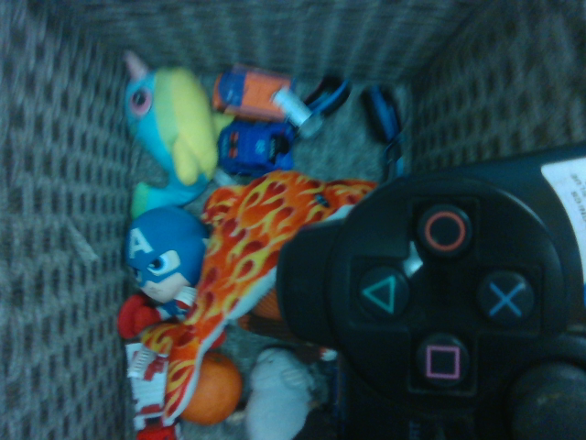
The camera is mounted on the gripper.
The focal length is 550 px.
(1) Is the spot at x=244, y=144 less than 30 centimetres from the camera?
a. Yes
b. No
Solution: b.
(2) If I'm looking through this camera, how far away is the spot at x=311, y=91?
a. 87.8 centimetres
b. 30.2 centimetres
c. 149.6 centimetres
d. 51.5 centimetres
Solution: d.
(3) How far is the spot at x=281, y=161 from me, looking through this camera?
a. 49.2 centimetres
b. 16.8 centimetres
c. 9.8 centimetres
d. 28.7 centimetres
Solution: a.
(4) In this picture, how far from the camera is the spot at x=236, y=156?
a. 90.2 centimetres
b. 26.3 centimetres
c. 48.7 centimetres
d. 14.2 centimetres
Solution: c.
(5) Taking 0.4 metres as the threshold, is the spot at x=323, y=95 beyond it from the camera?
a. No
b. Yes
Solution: b.
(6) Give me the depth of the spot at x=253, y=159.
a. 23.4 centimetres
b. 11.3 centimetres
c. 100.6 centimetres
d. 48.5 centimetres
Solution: d.
